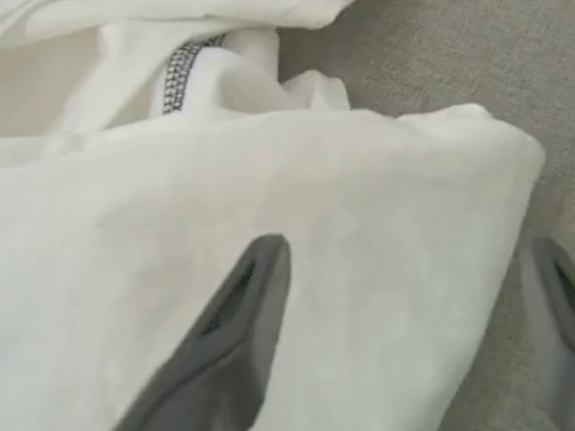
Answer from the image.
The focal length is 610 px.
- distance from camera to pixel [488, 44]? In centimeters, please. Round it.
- 23 cm.
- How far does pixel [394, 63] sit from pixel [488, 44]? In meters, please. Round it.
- 0.04 m.
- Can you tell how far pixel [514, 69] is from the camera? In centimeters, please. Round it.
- 22 cm.
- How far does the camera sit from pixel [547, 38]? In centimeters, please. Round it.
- 23 cm.
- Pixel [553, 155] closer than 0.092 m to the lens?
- No.
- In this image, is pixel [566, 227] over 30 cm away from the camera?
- No.
